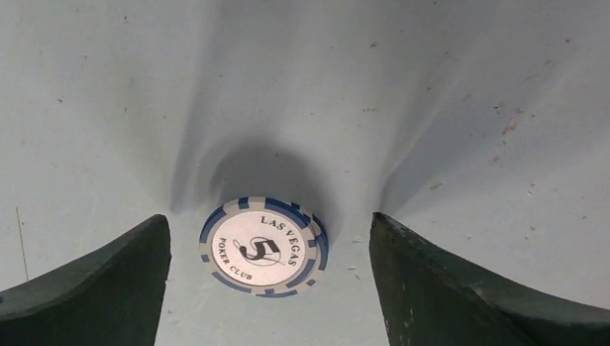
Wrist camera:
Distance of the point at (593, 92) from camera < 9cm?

No

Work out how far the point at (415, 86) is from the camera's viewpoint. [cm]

13.1cm

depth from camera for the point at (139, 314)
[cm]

10.4cm

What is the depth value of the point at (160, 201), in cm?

15.0cm

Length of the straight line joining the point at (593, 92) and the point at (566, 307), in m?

0.087m

